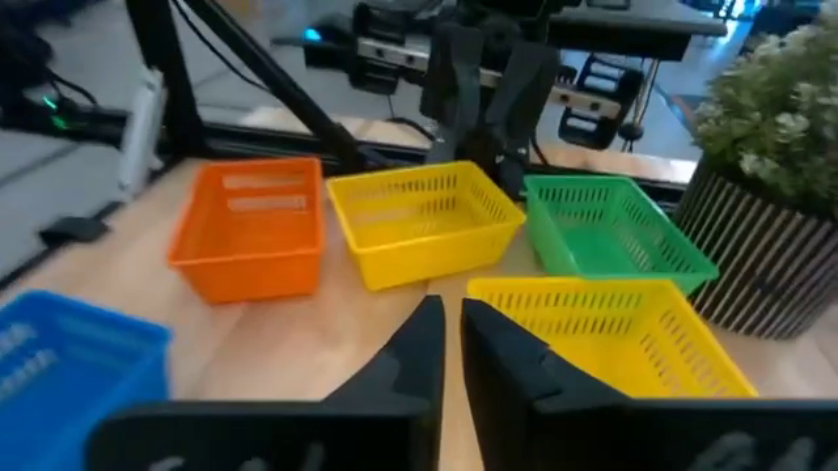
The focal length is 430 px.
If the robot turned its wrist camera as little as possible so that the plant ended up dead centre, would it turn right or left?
right
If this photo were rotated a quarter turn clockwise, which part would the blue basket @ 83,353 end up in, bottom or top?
top
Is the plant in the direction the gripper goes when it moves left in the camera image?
no
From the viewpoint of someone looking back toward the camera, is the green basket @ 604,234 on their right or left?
left
